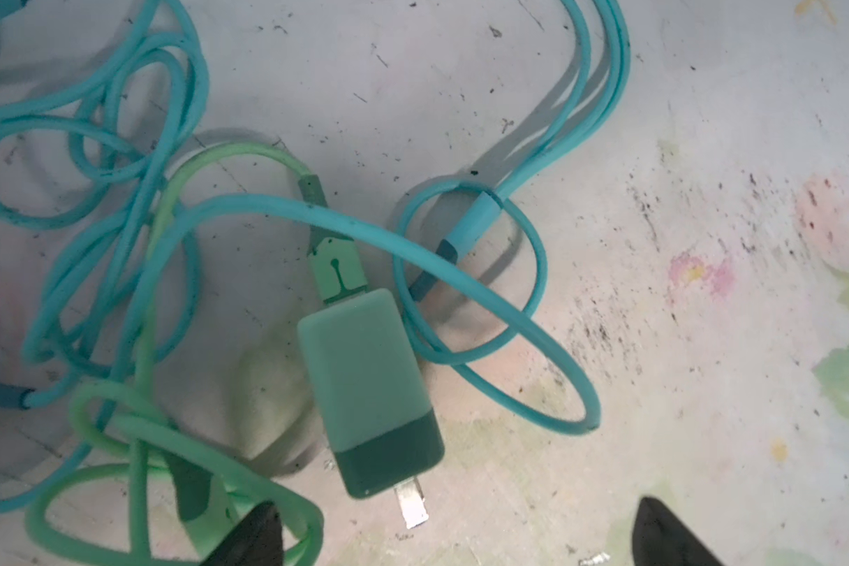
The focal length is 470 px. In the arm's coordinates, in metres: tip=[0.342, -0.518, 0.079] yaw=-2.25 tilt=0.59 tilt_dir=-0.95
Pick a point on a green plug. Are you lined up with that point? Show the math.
Green plug: at (370, 387)
Where the gripper would land: (431, 476)
Error right in the picture ≈ -0.016 m
Error up in the picture ≈ 0.021 m
Picture right, in the arm's axes = (cos(yaw), sin(yaw)) = (cos(-2.25), sin(-2.25)) = (-0.628, -0.778)
Picture up, in the arm's axes = (-sin(yaw), cos(yaw)) = (0.778, -0.628)
Move = error right * picture right + error up * picture up = -0.016 * (-0.628, -0.778) + 0.021 * (0.778, -0.628) = (0.026, -0.001) m
New position = tip + move = (0.342, -0.518) + (0.026, -0.001) = (0.368, -0.519) m
Length of the move = sqrt(0.026^2 + (-0.001)^2) = 0.026 m
Lined up (within 0.02 m)? 0.026 >= 0.02, so no
